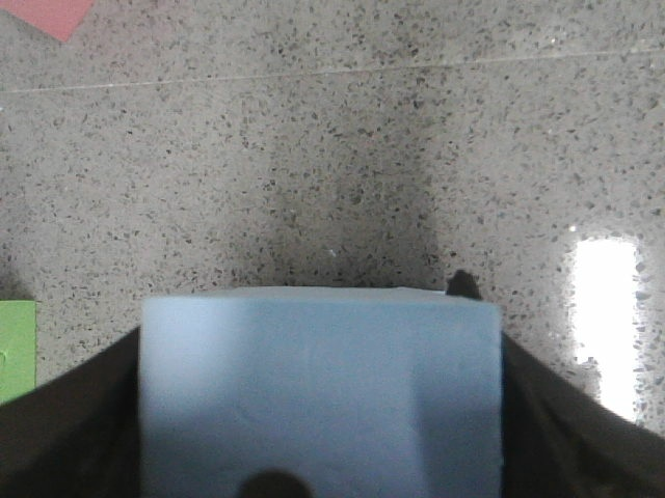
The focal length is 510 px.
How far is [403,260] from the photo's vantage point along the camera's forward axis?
20.3 centimetres

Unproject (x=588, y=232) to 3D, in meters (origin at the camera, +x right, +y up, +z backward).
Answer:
(0.092, -0.002, -0.185)

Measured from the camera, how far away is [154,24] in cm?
25.3

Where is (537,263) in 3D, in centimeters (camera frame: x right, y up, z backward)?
(7.5, -1.4, -18.9)

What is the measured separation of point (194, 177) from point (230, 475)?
6.85 inches

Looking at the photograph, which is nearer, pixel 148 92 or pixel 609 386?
pixel 609 386

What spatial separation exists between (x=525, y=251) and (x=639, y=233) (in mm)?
38

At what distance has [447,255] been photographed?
19.9 cm

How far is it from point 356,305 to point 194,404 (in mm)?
30

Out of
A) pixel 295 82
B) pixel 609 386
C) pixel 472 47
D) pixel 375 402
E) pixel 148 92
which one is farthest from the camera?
pixel 148 92

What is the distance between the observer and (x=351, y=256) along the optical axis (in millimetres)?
209

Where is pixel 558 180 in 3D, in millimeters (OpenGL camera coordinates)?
(84, 17, -191)

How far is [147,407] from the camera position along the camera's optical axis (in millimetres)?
83

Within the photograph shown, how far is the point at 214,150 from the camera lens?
235 millimetres

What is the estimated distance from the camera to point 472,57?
206 millimetres

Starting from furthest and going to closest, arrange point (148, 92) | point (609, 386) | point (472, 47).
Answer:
point (148, 92) > point (472, 47) > point (609, 386)

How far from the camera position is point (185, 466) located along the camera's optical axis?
81mm

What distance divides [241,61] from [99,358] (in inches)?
7.14

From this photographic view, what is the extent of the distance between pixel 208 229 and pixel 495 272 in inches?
4.89

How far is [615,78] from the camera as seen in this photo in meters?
0.19

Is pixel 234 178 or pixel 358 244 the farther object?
pixel 234 178

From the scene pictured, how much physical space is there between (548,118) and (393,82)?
0.06 metres

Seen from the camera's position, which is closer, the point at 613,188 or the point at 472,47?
the point at 613,188
